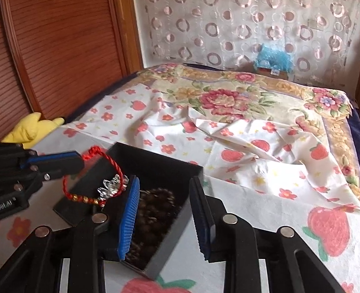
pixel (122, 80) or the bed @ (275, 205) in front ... The bed @ (275, 205).
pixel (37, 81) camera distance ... 68 cm.
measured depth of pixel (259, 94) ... 99 cm.
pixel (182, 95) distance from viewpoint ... 105 cm.
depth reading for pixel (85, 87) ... 98 cm.
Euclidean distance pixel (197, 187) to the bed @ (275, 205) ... 17 cm.
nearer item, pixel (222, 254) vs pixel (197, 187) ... Pixel (222, 254).
